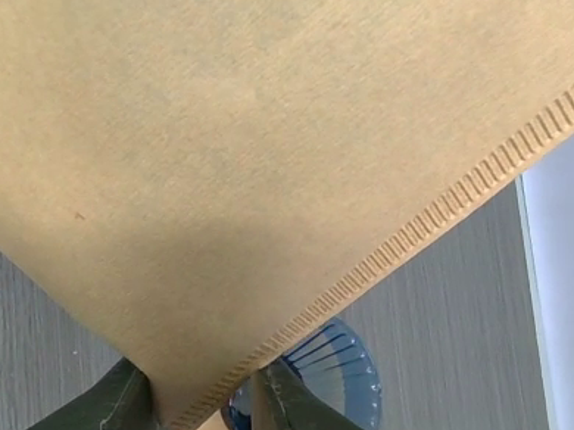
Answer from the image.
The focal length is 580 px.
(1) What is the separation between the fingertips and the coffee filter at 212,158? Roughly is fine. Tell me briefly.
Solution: Straight-line range from the fingertips to the coffee filter at 212,158: 6 centimeters.
